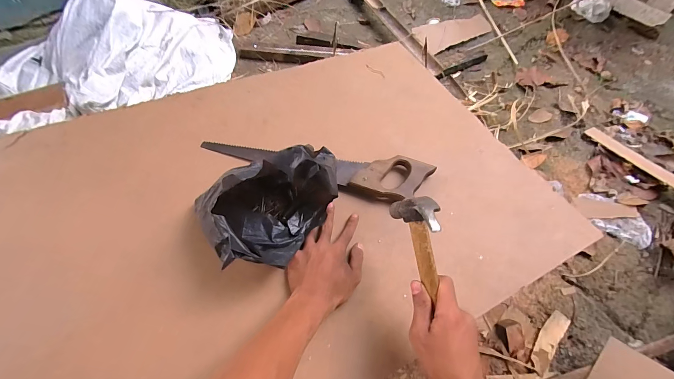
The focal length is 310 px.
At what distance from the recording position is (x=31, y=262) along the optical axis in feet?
1.46

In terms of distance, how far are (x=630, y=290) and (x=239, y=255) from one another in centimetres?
104.1

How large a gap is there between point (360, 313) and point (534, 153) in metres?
0.94

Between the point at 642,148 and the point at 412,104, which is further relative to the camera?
the point at 642,148

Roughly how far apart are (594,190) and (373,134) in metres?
0.85

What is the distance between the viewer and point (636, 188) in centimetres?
100.1

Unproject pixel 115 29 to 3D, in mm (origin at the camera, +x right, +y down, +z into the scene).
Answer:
(-767, -556, 1072)

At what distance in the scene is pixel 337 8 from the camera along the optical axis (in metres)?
1.48

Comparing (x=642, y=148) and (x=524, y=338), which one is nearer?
(x=524, y=338)

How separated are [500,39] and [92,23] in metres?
1.64

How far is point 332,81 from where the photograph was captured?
737mm

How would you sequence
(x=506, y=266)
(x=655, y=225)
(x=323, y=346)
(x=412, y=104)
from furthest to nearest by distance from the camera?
1. (x=655, y=225)
2. (x=412, y=104)
3. (x=506, y=266)
4. (x=323, y=346)

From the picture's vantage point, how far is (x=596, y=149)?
1.10m

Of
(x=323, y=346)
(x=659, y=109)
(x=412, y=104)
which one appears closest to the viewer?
(x=323, y=346)

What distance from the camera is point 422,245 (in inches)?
14.55

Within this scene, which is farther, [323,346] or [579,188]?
[579,188]

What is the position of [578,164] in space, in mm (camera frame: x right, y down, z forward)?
(819, -84, 1051)

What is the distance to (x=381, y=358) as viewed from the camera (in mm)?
419

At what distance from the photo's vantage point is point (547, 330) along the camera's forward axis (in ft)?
2.54

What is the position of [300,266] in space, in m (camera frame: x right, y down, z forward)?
(-0.054, 0.113, 0.453)

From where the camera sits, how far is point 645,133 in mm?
1145

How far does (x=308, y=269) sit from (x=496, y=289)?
0.970 feet

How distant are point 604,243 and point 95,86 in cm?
165.2
